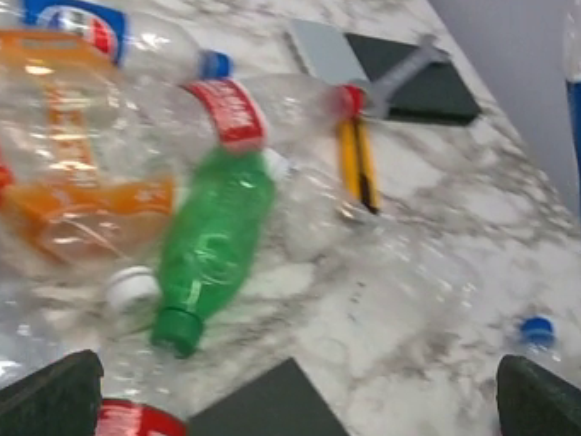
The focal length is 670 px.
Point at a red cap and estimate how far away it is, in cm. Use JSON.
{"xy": [353, 97], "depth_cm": 61.1}
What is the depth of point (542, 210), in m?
0.767
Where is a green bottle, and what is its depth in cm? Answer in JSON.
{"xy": [213, 235], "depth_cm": 42.6}
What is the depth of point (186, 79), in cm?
52.9
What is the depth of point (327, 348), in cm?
49.7
